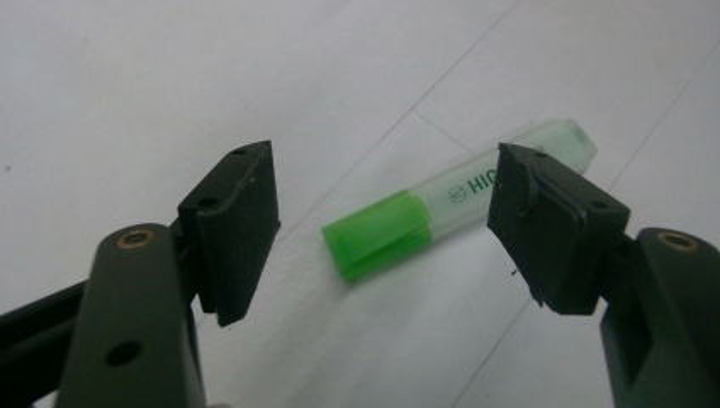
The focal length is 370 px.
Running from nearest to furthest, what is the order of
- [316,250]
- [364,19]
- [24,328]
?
[24,328] < [316,250] < [364,19]

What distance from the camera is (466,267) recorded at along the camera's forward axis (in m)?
0.151

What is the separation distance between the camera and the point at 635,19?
19.1 centimetres

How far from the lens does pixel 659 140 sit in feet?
0.546

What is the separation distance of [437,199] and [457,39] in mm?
98

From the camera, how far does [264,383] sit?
0.454ft

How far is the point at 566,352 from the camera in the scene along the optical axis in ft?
0.451

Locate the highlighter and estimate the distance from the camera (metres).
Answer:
(425,221), 0.146 metres

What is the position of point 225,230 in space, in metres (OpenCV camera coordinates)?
(-0.028, 0.005, 0.077)

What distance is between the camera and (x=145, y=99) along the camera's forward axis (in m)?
0.188

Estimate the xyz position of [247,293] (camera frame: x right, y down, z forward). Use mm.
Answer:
(-28, 22, 90)

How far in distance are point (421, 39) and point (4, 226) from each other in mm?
218

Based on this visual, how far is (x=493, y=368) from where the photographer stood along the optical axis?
13.7 centimetres

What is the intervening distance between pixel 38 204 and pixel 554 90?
250 mm

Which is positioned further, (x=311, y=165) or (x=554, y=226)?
(x=311, y=165)

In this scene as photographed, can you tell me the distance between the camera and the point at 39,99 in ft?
0.626

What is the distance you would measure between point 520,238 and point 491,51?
130 millimetres

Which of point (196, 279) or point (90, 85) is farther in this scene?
point (90, 85)
